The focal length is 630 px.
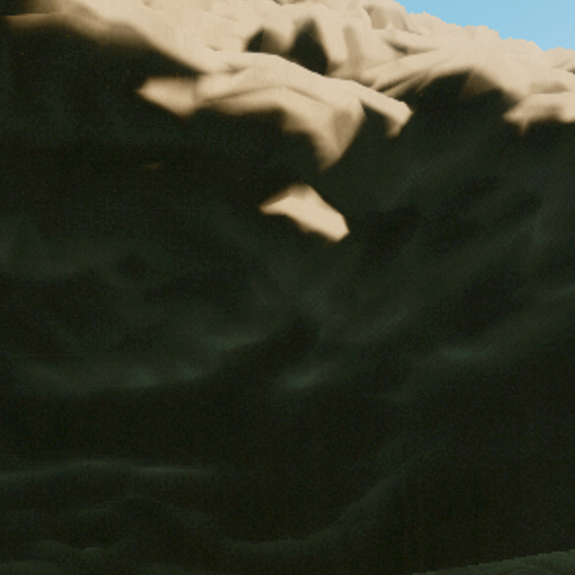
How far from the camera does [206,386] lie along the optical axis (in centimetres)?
943

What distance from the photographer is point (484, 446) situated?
12.5 m

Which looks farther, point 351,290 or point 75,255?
point 351,290

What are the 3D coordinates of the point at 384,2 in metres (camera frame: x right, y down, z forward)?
(2.02, -6.09, 13.16)

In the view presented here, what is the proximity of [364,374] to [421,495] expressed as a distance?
3.34 metres

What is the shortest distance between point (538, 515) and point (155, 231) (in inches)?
410

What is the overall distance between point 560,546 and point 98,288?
11849 millimetres

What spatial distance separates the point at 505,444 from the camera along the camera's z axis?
12597 millimetres

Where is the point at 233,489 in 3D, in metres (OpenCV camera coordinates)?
(-0.86, 3.05, 9.74)

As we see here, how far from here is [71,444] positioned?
28.4 ft

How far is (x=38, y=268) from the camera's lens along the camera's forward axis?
293 inches

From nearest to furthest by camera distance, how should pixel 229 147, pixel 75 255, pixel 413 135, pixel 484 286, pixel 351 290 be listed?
pixel 229 147 < pixel 75 255 < pixel 413 135 < pixel 351 290 < pixel 484 286

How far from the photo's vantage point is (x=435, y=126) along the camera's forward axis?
8.03 meters

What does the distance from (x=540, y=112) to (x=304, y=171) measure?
3.29 m

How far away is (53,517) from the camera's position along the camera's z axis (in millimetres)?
9915

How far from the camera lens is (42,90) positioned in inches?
238

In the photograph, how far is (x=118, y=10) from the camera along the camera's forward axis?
593 centimetres

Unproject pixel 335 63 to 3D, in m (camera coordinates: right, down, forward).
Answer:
(0.67, -3.27, 8.96)

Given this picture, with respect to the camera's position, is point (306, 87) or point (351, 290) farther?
point (351, 290)

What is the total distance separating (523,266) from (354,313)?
3101mm

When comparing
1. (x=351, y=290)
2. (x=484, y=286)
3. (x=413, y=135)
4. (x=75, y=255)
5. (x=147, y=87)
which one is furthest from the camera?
(x=484, y=286)

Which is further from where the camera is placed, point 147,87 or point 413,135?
point 413,135

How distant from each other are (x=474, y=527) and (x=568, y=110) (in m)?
8.46
